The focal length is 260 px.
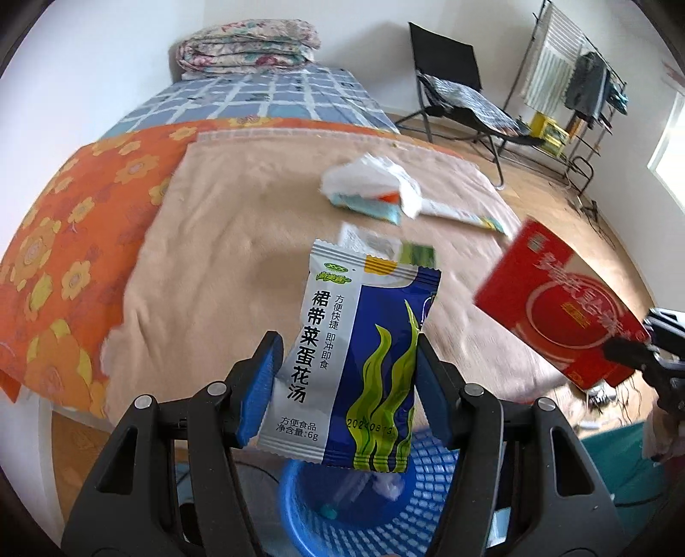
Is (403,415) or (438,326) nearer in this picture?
(403,415)

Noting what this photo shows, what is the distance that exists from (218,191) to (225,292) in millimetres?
171

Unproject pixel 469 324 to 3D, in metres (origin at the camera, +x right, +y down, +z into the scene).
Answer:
(0.150, 0.064, 0.283)

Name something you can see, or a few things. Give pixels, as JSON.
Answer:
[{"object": "blue mesh bin", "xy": [428, 480]}]

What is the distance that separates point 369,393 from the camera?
9.8 cm

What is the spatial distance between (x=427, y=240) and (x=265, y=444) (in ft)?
1.07

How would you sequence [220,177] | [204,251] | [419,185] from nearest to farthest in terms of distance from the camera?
[204,251] → [220,177] → [419,185]

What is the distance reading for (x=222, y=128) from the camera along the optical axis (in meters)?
0.49

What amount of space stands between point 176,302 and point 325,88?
1.05 metres

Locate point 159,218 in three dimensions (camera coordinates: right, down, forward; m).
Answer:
(-0.246, -0.070, 0.287)

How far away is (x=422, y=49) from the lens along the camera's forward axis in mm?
1145

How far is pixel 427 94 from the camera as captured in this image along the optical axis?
1.15 m

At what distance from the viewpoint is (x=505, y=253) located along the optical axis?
145mm

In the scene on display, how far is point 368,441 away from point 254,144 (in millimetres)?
480

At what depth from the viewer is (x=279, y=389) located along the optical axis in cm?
9.6

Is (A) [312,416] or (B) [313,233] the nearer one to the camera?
(A) [312,416]

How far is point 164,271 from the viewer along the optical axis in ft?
0.80

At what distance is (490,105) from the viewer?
110.0 cm
